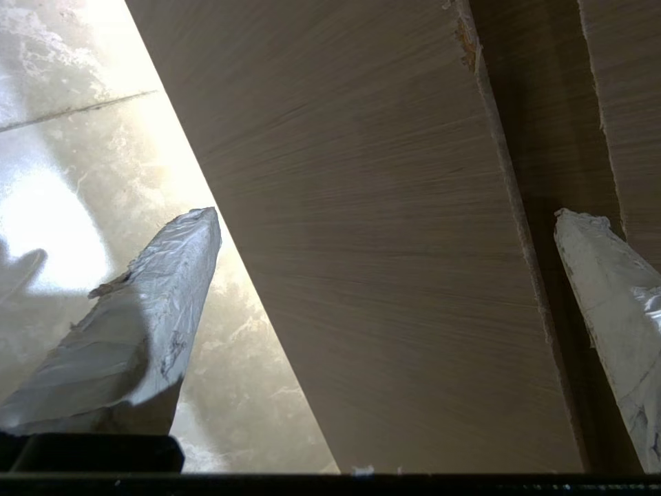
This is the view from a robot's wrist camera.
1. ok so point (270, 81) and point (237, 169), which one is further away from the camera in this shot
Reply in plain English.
That's point (237, 169).
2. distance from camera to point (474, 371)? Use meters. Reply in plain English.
Looks like 0.204 meters.
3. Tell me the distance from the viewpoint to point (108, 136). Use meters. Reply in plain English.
Approximately 0.504 meters.
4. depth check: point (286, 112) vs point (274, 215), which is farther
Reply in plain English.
I think point (274, 215).
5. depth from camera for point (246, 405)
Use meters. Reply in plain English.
The camera is 0.596 meters from point (246, 405).
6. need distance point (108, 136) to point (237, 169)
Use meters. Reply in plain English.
0.287 meters
